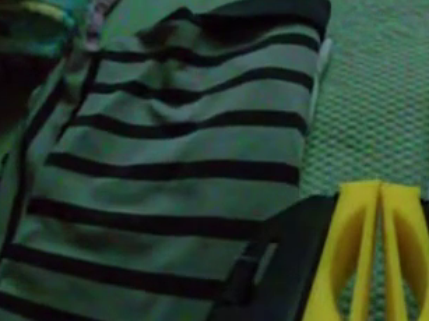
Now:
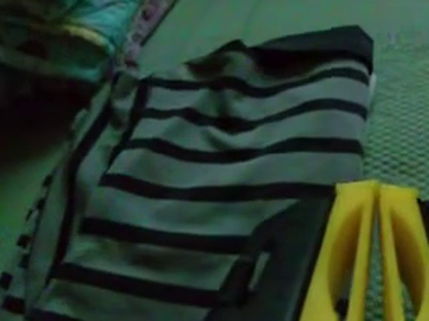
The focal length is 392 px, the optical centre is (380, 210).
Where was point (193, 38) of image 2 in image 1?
[156, 6]
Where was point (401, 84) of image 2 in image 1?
[359, 49]
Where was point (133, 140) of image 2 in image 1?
[79, 116]
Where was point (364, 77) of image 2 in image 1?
[313, 43]
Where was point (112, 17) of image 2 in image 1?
out of view
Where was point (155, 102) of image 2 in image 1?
[104, 76]
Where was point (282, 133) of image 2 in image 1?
[221, 105]
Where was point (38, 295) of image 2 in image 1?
out of view
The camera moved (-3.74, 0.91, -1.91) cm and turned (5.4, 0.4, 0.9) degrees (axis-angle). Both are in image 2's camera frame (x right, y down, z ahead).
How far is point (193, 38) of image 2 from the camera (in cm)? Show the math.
In image 1: (156, 6)
Lens distortion: too large to triangulate
Depth by eye: about 38.5 cm
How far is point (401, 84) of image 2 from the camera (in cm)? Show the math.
In image 1: (359, 49)
Lens distortion: too large to triangulate
Depth by eye: about 31.7 cm
